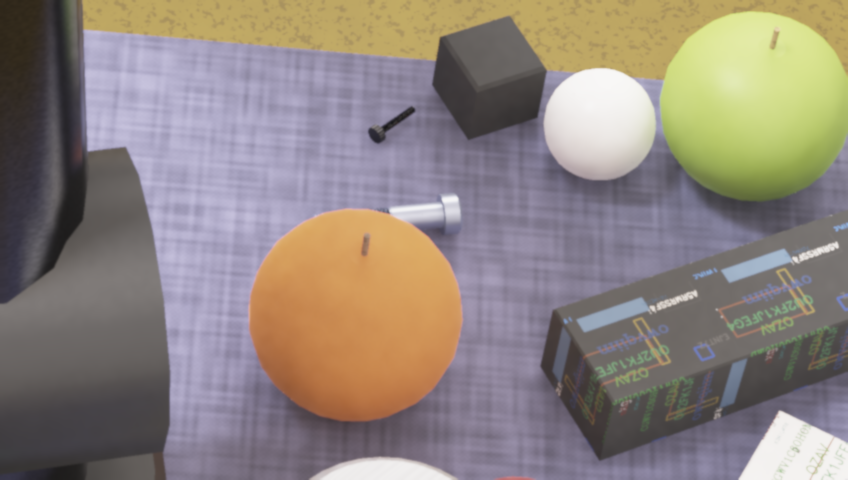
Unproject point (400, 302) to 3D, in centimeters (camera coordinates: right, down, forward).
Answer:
(-0.8, 2.2, 113.8)

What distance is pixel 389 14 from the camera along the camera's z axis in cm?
214.5

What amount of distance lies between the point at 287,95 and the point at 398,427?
0.161 meters

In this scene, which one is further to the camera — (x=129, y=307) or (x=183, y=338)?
(x=183, y=338)

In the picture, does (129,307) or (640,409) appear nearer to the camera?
(129,307)

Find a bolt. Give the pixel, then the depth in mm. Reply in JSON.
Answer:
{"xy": [380, 131], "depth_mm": 1264}

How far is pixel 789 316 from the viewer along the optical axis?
3.905 feet

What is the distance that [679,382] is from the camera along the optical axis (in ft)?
3.830

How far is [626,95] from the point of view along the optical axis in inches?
48.90

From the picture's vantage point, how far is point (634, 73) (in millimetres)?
2135

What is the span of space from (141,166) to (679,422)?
228 millimetres

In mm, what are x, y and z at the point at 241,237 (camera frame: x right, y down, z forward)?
(-68, -1, 1232)

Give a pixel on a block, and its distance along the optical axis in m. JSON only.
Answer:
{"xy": [489, 77], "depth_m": 1.255}

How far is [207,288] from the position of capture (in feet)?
3.987

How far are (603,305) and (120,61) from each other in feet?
0.743

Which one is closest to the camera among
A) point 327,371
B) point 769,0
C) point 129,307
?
point 129,307

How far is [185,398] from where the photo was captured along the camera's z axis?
46.56 inches

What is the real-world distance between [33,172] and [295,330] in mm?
179

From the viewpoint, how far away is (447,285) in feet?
3.789
